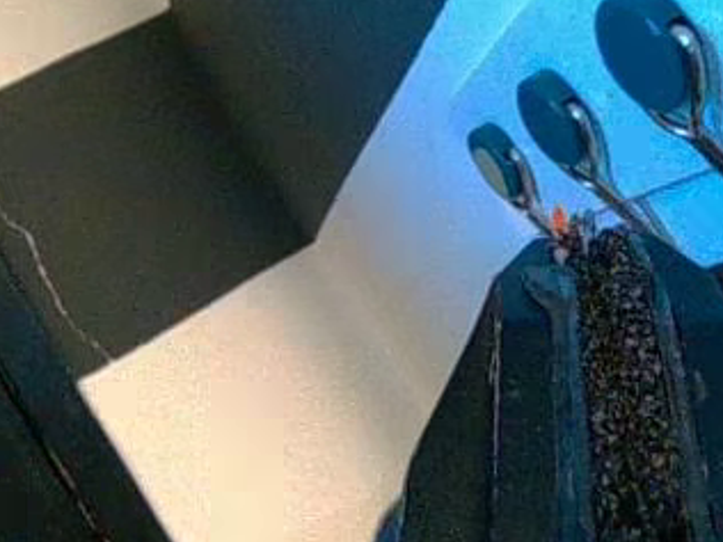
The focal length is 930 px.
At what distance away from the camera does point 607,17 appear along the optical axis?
117mm

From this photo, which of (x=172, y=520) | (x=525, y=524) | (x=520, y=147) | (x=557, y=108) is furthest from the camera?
(x=172, y=520)

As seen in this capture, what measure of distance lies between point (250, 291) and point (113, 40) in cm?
19.4

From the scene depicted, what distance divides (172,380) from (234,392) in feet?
0.13

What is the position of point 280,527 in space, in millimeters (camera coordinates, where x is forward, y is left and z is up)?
(628, 49, -160)

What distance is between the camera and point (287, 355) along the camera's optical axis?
25.17 inches

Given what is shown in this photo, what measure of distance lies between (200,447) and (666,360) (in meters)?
0.57

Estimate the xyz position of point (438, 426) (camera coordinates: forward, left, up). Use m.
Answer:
(0.082, -0.007, -0.013)

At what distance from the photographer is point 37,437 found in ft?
2.05

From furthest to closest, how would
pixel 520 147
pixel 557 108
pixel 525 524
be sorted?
pixel 520 147 > pixel 557 108 > pixel 525 524

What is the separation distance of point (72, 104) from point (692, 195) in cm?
57.1

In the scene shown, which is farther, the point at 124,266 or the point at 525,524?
the point at 124,266

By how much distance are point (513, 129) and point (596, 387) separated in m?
0.11

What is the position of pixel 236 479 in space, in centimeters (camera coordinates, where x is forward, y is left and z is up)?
(62.9, 7.6, -12.9)

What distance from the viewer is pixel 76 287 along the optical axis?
633 mm

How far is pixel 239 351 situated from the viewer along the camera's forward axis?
637 mm

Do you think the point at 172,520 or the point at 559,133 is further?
the point at 172,520

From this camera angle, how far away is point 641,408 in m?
0.08

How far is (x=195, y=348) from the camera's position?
0.64 m

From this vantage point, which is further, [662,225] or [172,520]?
[172,520]

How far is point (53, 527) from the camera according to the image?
0.62 m

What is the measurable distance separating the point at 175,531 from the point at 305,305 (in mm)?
158

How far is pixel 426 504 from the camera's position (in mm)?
76
